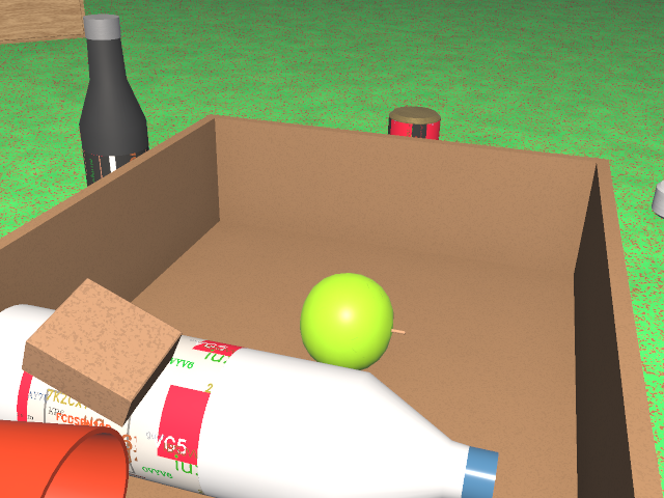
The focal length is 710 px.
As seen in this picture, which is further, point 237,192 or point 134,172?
point 237,192

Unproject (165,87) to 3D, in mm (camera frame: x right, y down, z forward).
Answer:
(-311, -302, 1328)

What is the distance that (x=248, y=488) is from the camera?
382mm

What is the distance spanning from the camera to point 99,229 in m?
0.56

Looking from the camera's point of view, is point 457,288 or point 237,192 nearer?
point 457,288

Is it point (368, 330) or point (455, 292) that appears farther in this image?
point (455, 292)

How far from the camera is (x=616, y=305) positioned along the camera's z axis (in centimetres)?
41.5

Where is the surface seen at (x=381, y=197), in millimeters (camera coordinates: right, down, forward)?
(50, -52, 722)

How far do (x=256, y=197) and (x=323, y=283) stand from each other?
26.2 cm

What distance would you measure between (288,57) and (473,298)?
1.09m

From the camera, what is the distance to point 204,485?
393 millimetres

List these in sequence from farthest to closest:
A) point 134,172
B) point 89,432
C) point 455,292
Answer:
point 455,292, point 134,172, point 89,432

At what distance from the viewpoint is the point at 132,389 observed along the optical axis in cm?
35.4

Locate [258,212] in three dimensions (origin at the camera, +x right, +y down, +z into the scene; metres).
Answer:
(-0.079, -0.040, 0.770)

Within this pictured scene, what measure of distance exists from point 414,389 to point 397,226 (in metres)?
0.24

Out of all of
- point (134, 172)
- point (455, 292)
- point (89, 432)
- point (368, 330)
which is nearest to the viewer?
point (89, 432)

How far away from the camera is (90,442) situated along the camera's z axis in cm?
39.1

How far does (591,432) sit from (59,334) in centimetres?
30.5

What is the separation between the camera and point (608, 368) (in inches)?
15.56

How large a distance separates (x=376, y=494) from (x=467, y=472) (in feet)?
0.16

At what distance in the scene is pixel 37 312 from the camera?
44.8 cm

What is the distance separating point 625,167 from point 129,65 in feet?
3.29

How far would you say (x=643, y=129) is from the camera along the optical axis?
1.17 m
